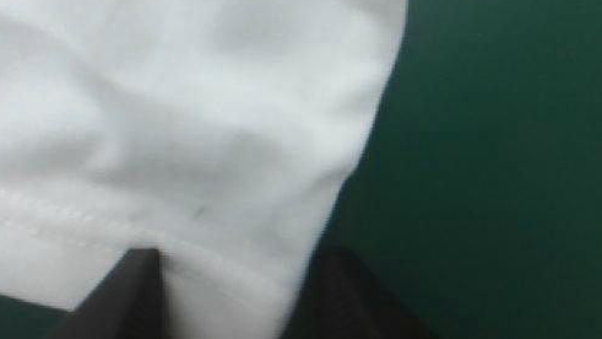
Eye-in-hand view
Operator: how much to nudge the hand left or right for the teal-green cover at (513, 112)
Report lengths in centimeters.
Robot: 4.4cm to the right
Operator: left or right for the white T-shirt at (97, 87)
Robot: left
